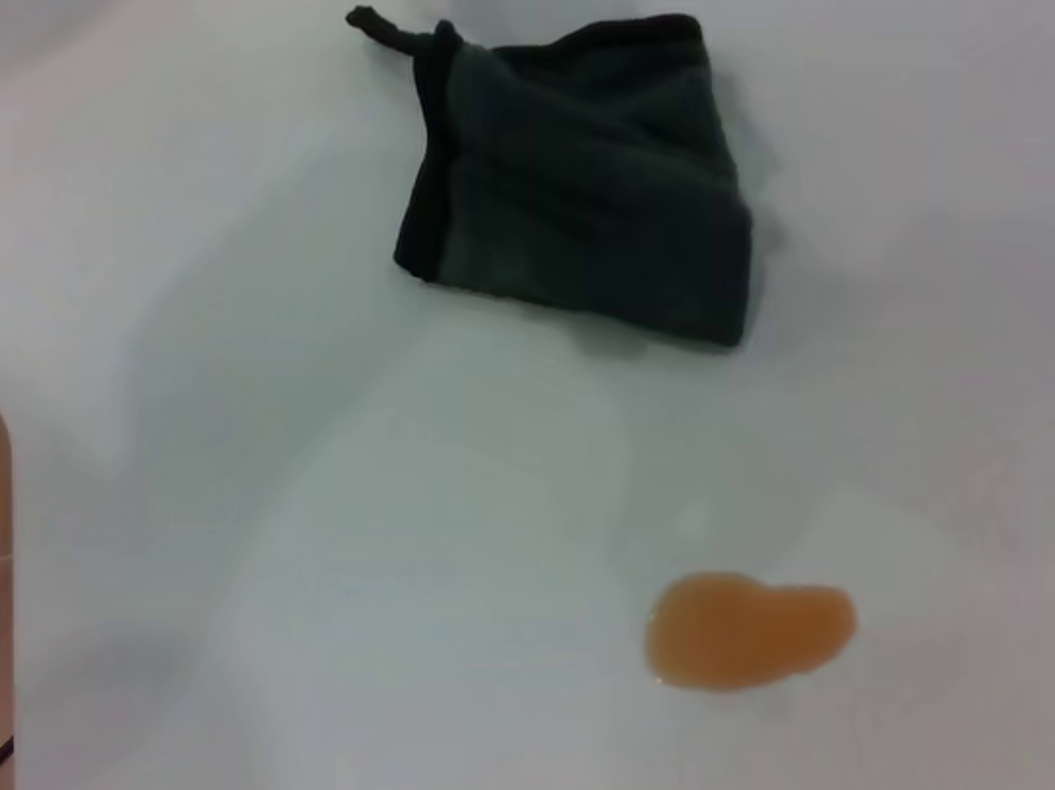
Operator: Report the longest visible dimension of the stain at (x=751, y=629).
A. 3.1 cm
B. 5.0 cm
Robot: B. 5.0 cm
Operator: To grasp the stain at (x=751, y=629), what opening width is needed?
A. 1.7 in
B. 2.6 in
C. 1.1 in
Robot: C. 1.1 in
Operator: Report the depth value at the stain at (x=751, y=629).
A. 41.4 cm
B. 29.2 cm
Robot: B. 29.2 cm
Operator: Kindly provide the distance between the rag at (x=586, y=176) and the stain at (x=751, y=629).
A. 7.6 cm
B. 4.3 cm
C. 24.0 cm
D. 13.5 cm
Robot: D. 13.5 cm
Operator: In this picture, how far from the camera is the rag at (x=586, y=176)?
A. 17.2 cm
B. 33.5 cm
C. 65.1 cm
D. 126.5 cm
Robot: B. 33.5 cm
